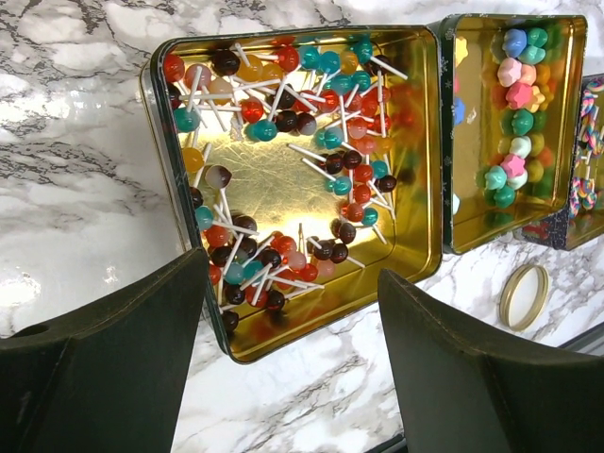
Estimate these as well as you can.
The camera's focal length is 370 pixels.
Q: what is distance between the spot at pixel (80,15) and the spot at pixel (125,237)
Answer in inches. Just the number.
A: 4.5
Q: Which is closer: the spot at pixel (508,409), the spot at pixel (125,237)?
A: spot at pixel (508,409)
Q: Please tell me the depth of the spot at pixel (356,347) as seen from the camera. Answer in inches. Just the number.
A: 13.0
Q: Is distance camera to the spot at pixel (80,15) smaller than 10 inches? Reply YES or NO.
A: YES.
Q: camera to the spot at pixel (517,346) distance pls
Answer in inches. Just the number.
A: 2.7
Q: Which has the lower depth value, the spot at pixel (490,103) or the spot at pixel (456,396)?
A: spot at pixel (456,396)
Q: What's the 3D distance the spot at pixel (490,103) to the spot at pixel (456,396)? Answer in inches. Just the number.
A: 13.5
